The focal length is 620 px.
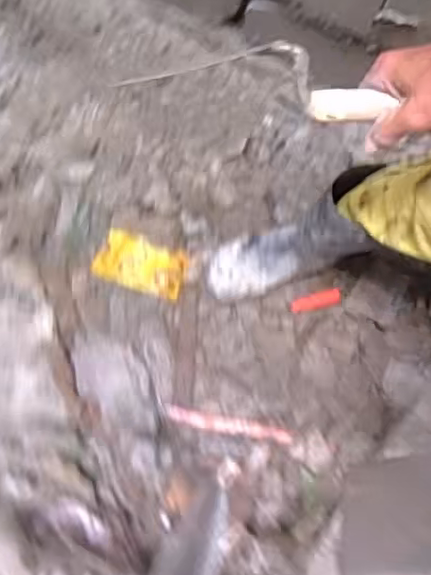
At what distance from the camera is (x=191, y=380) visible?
112.2 centimetres

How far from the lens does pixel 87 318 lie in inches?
45.76

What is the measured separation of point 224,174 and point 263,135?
128 mm

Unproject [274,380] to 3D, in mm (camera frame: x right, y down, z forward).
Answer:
(109, 168, 1118)

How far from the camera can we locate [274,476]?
3.426 ft

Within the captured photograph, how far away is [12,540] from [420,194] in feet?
2.386

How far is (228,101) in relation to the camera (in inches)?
51.24

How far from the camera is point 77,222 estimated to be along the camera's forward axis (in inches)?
48.76

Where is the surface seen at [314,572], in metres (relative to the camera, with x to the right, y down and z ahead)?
(0.153, 0.436, 0.945)

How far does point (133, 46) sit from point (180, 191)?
379 millimetres

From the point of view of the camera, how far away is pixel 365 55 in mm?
1091

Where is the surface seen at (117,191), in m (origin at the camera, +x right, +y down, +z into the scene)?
(-0.197, -0.196, 1.264)

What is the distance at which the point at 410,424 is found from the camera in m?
1.001

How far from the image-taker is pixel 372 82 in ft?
1.734

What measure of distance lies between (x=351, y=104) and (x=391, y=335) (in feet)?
2.050

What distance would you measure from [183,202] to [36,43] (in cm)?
51.0

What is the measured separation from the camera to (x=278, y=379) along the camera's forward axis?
1116 millimetres

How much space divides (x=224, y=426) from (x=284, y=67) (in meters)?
0.757
